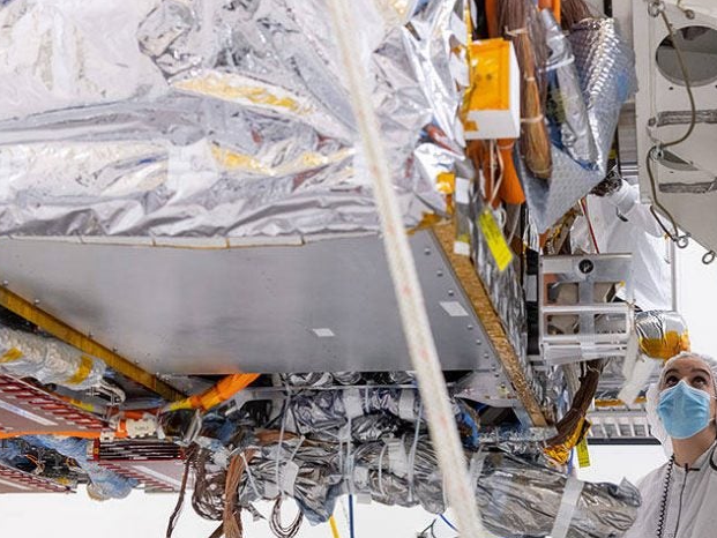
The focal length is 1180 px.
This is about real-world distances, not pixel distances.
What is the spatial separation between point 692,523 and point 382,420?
0.79 meters

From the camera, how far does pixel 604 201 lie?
2.76 metres

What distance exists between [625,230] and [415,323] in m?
2.01

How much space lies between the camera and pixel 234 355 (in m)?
2.43

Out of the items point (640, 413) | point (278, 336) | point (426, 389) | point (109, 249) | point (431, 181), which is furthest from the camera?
point (640, 413)

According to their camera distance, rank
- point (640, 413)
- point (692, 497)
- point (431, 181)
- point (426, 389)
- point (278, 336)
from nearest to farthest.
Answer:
point (426, 389) < point (431, 181) < point (278, 336) < point (692, 497) < point (640, 413)

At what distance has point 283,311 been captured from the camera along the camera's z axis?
2.05 m

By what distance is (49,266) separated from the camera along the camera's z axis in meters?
1.83

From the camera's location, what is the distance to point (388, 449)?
9.49 feet

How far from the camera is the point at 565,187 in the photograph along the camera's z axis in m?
1.86

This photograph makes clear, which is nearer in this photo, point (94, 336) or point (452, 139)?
point (452, 139)

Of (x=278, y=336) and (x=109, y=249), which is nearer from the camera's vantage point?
(x=109, y=249)

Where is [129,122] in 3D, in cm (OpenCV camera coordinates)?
(-29, -19, 153)

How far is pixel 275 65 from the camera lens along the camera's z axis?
1.48 metres

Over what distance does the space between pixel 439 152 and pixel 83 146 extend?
0.47 meters

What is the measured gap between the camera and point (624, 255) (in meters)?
2.26

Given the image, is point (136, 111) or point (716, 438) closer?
point (136, 111)

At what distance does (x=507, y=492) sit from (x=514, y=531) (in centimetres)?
10

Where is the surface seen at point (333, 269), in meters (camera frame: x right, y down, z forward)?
(-0.04, 0.00, 1.76)

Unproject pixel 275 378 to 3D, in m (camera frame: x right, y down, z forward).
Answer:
(-0.21, 0.27, 2.95)

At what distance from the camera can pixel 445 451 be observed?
821 mm

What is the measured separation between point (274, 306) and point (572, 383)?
146 centimetres

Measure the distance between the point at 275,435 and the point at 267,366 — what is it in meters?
0.56
